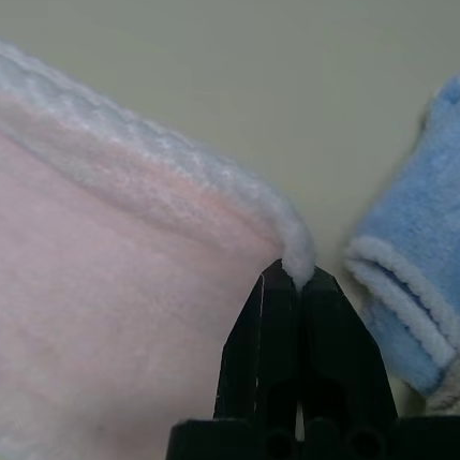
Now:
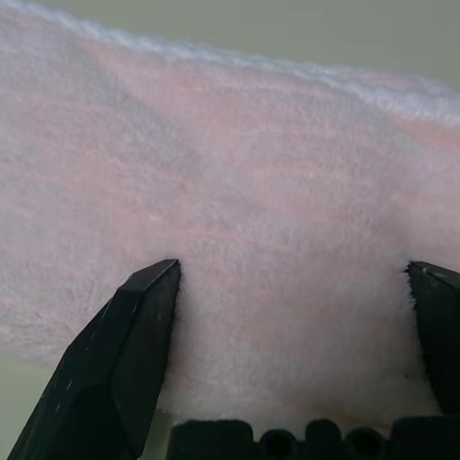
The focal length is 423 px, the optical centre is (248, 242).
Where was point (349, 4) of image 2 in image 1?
[237, 77]
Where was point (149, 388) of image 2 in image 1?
on the gripper
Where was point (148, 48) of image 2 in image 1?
[29, 68]
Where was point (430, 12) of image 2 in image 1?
[305, 106]
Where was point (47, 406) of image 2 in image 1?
on the gripper
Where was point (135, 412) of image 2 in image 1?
on the gripper
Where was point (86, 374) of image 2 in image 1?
on the gripper
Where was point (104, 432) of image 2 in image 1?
on the gripper
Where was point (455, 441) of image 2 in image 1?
on the gripper
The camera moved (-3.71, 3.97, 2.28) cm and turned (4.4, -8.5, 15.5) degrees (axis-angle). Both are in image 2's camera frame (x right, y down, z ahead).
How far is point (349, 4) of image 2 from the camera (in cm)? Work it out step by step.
Same point in image 1: (237, 77)
Lens distortion: small
Corrected for the turn = (237, 77) rotated by (-4.4, 8.5, -15.5) degrees = (260, 113)
Parallax in y = 113 - 4 = 109 px
Pixels from centre = 113 - 242 = -129 px
Depth = (focal length × move down - pixels from centre × move ahead) / parallax = (423 × 3.97 - (-129) × 2.28) / 109 = (1679.31 - (-294.12)) / 109 = 1973.43 / 109 = 18.1 cm
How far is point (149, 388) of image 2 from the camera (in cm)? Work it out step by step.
Same point in image 1: it moves with the camera, so can't triangulate
Depth ≈ 9.4 cm
